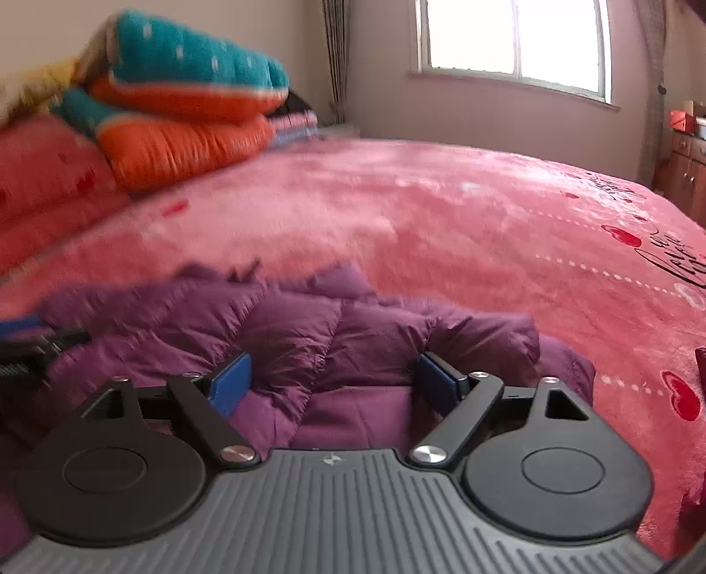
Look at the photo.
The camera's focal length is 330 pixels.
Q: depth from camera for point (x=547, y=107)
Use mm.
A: 1510 millimetres
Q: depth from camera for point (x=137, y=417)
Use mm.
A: 65 millimetres
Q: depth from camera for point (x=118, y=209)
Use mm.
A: 560 millimetres
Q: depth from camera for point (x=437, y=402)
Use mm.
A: 123 millimetres
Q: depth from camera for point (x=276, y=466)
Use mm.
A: 58 millimetres
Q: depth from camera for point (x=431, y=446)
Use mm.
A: 65 millimetres
